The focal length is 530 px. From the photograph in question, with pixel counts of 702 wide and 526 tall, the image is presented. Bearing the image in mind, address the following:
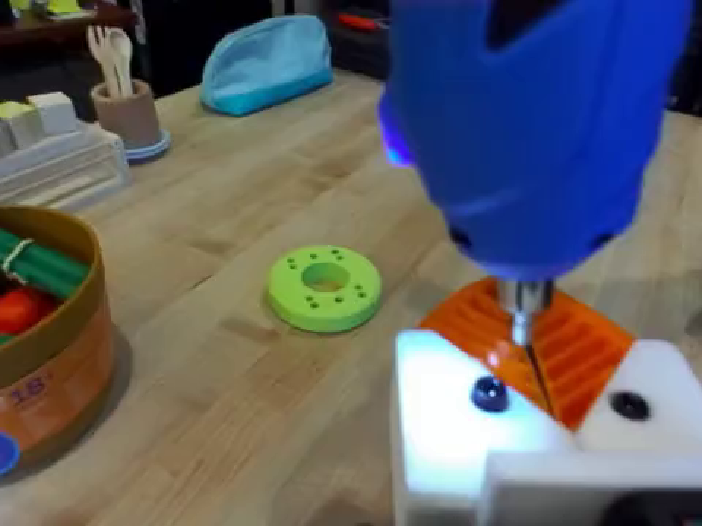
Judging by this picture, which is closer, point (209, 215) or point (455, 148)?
point (455, 148)

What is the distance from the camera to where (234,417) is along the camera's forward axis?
1.092 feet

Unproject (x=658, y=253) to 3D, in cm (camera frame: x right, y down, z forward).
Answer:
(29.9, -0.9, 50.6)

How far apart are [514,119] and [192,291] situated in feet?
1.253

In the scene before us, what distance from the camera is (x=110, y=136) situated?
1.698 ft

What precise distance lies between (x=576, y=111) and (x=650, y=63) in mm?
12

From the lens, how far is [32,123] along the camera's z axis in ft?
1.596

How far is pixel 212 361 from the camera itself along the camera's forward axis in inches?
14.48

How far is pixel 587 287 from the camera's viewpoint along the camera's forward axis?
0.458 metres

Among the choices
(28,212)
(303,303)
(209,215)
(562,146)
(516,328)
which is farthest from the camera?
(209,215)

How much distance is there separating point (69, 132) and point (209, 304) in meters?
0.241

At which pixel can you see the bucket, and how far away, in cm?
[8,351], 24.3 cm

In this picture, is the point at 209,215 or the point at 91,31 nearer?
the point at 209,215

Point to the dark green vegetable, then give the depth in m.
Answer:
(0, 256), 0.307 m

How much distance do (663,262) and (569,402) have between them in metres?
0.445

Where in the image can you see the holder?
[293,294]

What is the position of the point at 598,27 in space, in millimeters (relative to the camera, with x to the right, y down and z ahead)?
(31, -30, 67)

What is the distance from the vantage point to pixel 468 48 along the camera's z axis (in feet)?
0.235

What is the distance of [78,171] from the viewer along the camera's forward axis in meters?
0.512

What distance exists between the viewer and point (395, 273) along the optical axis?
0.457 metres
